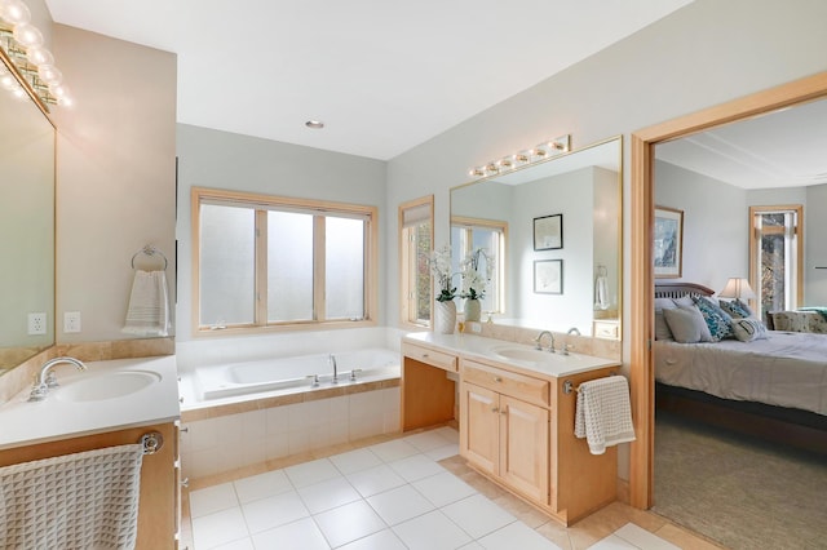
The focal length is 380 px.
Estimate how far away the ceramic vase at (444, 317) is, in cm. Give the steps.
Edge pixels: (446, 300), (446, 334)
Physical size ≈ 29.6 cm
Size in the image = 334 - 300 = 34 px
Distance from the camera = focal length × physical size / size in the image = 380 × 29.6 / 34 = 330.8 cm
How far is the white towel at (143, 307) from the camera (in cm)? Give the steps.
Edge pixels: (146, 271), (146, 336)
Physical size ≈ 37.2 cm
Size in the image = 336 - 271 = 65 px
Distance from the camera = focal length × physical size / size in the image = 380 × 37.2 / 65 = 217.5 cm
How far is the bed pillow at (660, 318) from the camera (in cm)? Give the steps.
Edge pixels: (665, 297), (665, 340)
Physical size ≈ 39.8 cm
Size in the image = 340 - 297 = 43 px
Distance from the camera = focal length × physical size / size in the image = 380 × 39.8 / 43 = 351.7 cm
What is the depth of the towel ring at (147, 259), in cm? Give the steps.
Edge pixels: (130, 260), (168, 260)
Physical size ≈ 22.2 cm
Size in the image = 168 - 130 = 38 px
Distance from the camera = focal length × physical size / size in the image = 380 × 22.2 / 38 = 222.0 cm
